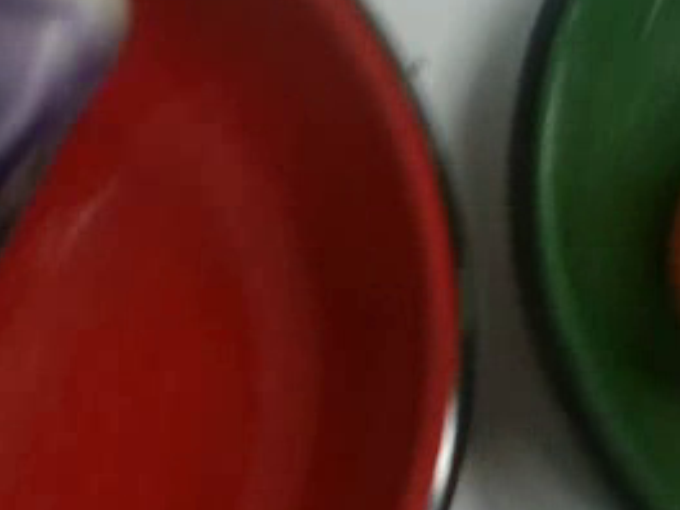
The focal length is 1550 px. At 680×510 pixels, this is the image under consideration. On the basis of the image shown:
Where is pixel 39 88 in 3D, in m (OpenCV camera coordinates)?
(-0.052, -0.029, 0.285)

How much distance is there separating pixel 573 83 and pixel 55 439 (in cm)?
11.7

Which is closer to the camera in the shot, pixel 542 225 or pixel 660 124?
pixel 542 225

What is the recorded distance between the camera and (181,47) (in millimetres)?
314

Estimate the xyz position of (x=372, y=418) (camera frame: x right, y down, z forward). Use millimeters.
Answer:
(6, 29, 277)

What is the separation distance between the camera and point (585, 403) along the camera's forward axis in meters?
0.27

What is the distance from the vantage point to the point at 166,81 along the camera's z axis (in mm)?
314

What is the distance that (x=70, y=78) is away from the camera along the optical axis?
11.39 inches

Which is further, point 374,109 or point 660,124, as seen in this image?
point 660,124

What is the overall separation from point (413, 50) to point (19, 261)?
0.09 meters

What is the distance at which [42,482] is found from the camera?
0.29 meters

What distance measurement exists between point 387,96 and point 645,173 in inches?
2.40

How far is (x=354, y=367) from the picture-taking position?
0.938ft

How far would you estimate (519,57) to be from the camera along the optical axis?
328 millimetres

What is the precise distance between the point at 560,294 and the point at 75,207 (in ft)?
0.32

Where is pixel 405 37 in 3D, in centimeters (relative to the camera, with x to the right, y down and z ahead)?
(1.4, -4.5, 32.9)

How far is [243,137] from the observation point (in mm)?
308

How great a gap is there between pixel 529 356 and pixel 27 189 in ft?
0.33

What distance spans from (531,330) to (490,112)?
61mm

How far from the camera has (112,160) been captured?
311 millimetres
